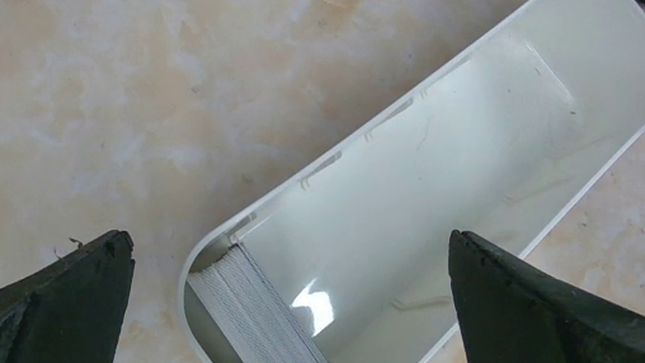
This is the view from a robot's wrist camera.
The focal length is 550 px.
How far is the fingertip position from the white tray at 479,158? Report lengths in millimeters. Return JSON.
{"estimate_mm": 257}
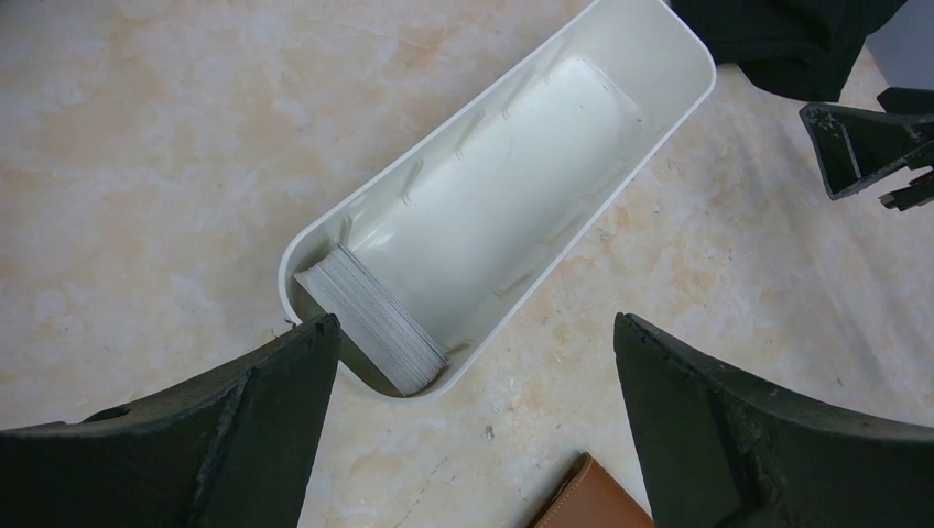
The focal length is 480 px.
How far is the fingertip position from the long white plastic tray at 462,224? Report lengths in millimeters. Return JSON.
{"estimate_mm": 191}
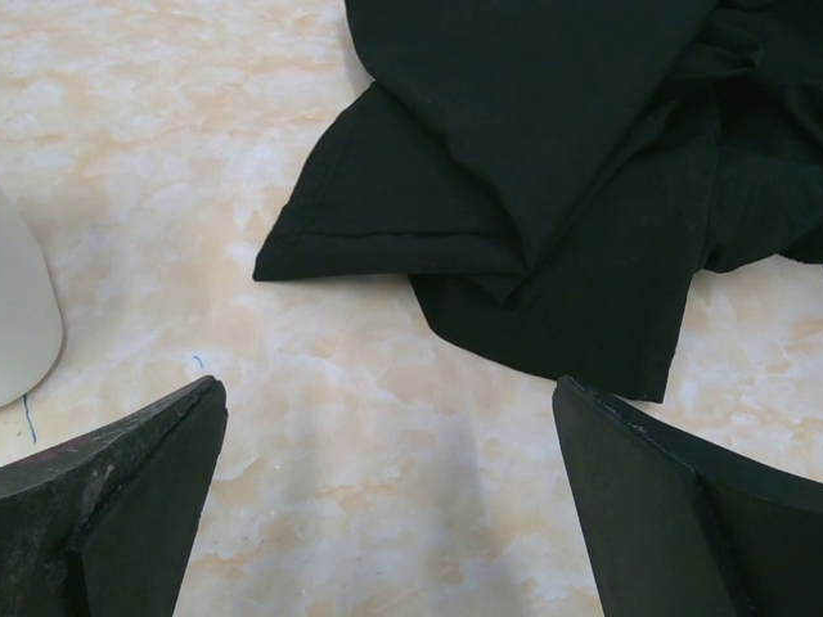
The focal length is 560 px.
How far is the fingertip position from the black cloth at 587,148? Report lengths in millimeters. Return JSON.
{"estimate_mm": 126}
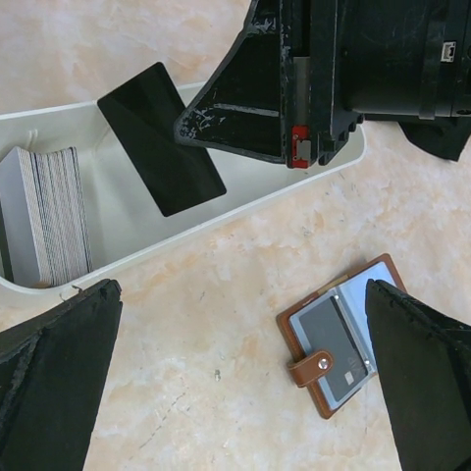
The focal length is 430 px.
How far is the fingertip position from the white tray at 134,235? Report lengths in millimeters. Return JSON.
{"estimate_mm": 206}
